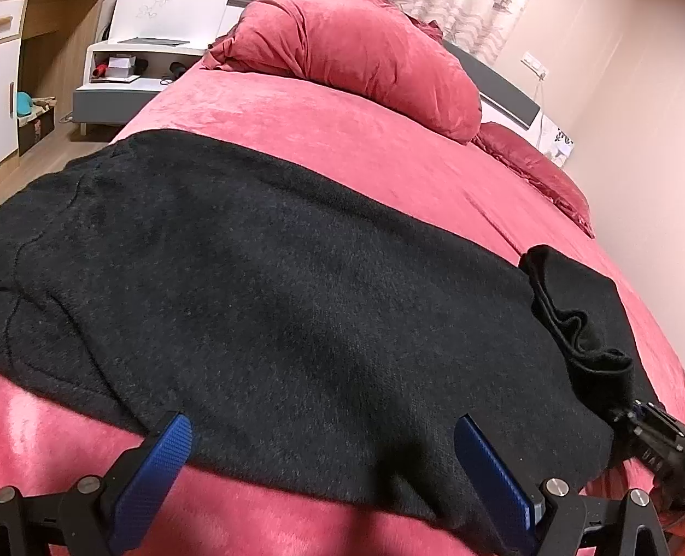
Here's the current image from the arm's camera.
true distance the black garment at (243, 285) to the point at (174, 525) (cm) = 11.6
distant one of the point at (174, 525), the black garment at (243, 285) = black garment at (243, 285)
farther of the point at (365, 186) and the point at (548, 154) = point at (548, 154)
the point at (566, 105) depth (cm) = 176.0
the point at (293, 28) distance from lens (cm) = 67.8
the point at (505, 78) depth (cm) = 160.0
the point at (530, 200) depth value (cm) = 87.5
